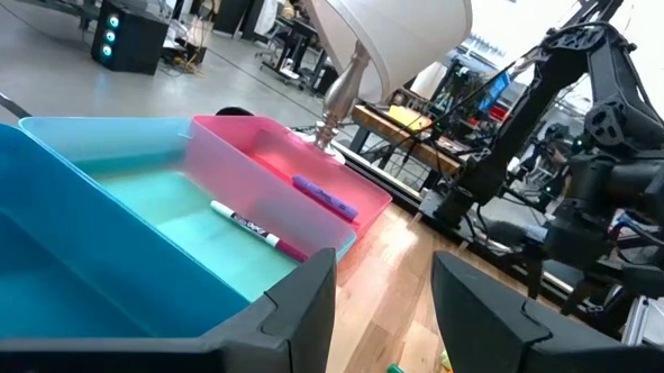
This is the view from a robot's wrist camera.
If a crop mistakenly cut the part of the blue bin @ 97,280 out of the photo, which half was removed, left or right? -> Left.
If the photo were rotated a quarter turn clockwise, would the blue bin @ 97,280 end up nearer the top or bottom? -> Top.
